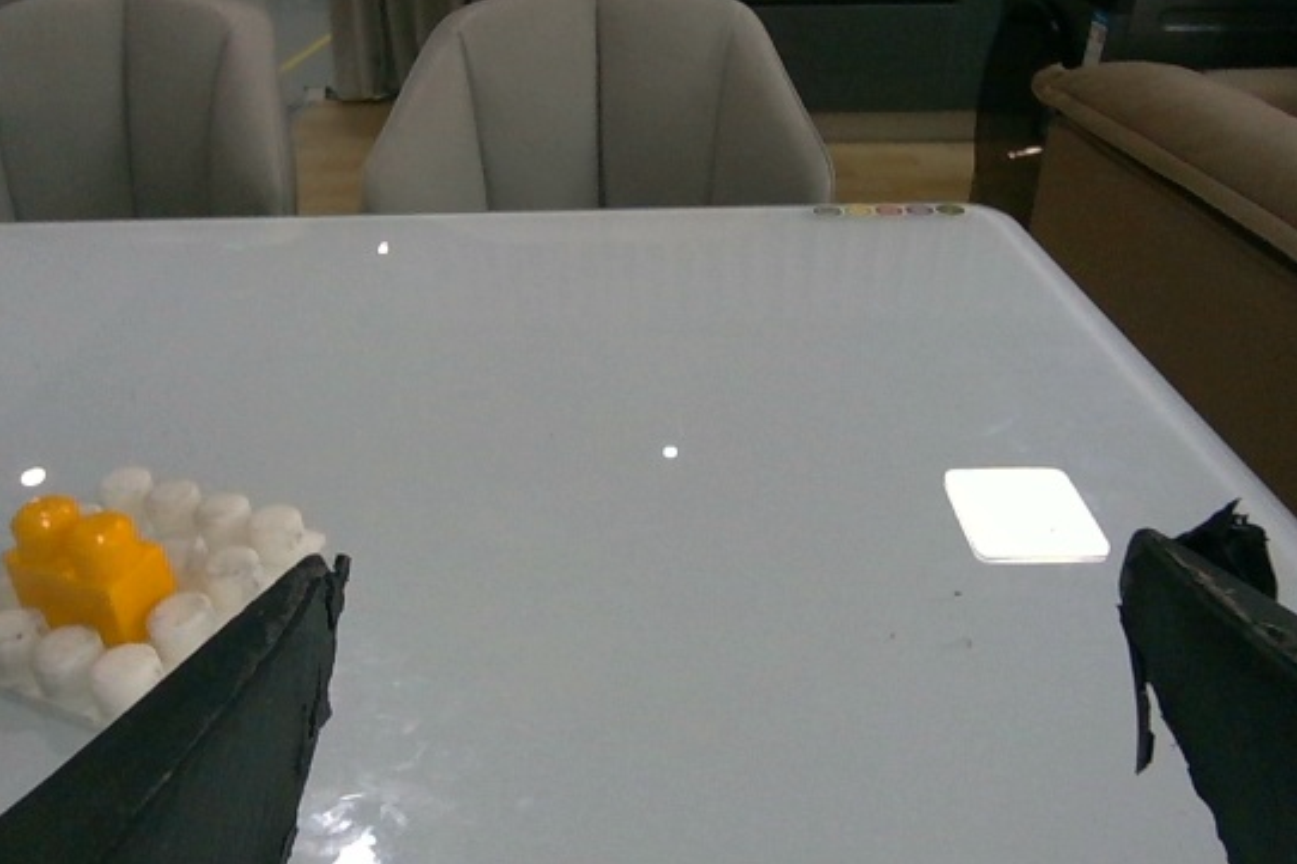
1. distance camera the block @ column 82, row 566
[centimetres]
39.5cm
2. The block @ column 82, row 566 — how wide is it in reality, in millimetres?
66mm
